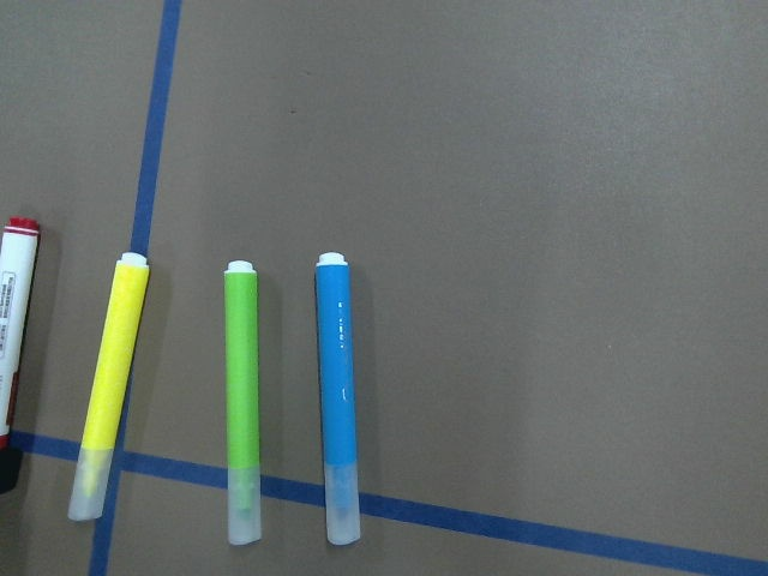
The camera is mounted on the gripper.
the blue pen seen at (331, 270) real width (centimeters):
1.4
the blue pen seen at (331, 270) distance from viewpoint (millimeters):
259
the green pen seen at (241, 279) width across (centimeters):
1.4
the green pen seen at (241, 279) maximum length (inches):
5.3
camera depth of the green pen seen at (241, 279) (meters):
0.264
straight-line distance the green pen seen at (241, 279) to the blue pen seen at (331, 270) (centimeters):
4.4
